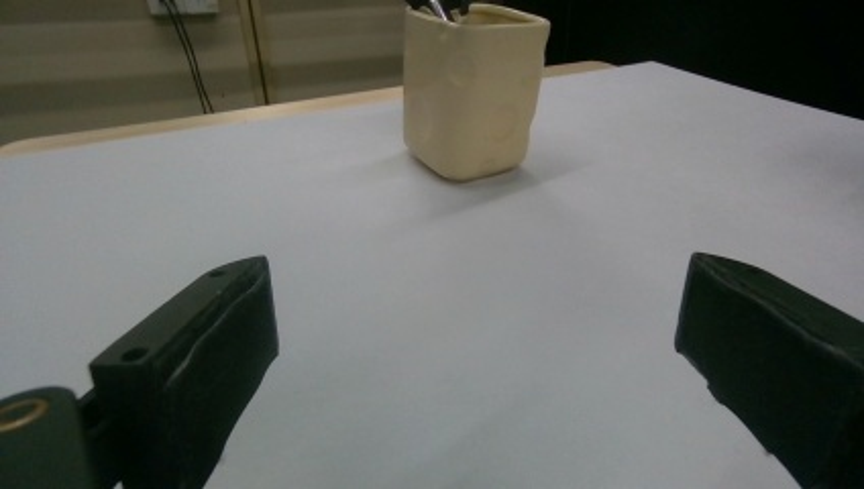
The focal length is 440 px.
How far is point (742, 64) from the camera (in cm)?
100.4
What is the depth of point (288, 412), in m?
0.174
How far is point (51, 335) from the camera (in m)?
0.199
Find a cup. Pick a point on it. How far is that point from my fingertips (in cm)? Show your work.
Where the fingertips would meet: pixel (470, 273), depth ~ 11.4 cm
Cup: pixel (473, 90), depth ~ 28.4 cm
Ahead = object depth - fingertip depth = 28.4 - 11.4 = 17.0 cm
Right of the fingertips ~ 1.7 cm
Down from the fingertips ~ -10.7 cm
Total distance = sqrt(ahead**2 + right**2 + down**2) = sqrt(17.0**2 + 1.7**2 + (-10.7)**2) = 20.2 cm
